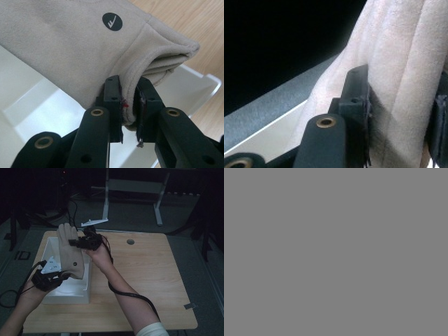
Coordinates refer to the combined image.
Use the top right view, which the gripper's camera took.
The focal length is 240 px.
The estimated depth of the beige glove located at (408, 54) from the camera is 8 cm.
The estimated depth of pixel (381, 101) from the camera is 9 cm.
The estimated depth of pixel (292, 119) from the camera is 28 cm.
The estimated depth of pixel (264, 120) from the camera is 146 cm.
